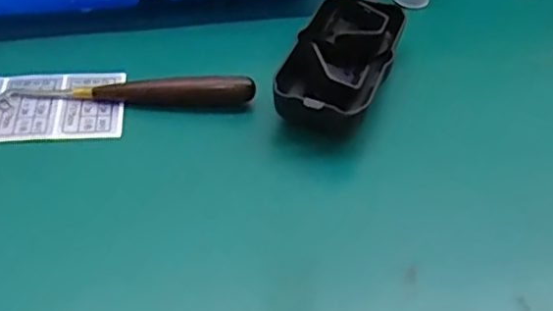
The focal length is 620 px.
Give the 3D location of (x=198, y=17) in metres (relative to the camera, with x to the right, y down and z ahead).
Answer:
(-0.053, -0.094, 0.424)

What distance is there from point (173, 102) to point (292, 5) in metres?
0.15

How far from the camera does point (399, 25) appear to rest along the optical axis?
38.7 centimetres

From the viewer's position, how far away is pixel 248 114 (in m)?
0.36

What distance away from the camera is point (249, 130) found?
0.36 m

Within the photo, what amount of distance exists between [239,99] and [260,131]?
1.01 inches

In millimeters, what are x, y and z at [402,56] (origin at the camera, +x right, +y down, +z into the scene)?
(90, -71, 446)

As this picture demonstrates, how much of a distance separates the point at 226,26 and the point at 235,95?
0.09 meters

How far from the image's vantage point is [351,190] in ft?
1.58

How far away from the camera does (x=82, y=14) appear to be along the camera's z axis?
406 mm

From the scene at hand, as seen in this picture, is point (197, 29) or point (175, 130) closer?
point (175, 130)

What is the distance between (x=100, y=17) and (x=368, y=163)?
222 mm

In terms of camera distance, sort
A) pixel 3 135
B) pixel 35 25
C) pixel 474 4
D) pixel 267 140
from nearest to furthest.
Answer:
pixel 3 135 < pixel 267 140 < pixel 35 25 < pixel 474 4

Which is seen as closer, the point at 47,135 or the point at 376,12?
the point at 47,135

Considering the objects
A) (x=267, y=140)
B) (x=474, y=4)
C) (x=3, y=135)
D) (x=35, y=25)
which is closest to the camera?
(x=3, y=135)

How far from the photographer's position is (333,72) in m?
0.37

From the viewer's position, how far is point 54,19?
40.3cm

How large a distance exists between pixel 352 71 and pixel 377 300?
21.5 cm

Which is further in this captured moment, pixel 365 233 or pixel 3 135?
pixel 365 233

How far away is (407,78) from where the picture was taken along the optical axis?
0.45 metres

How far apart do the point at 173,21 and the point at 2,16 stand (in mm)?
107

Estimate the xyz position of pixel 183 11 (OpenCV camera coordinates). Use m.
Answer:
(-0.064, -0.100, 0.430)

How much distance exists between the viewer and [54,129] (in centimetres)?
32.5
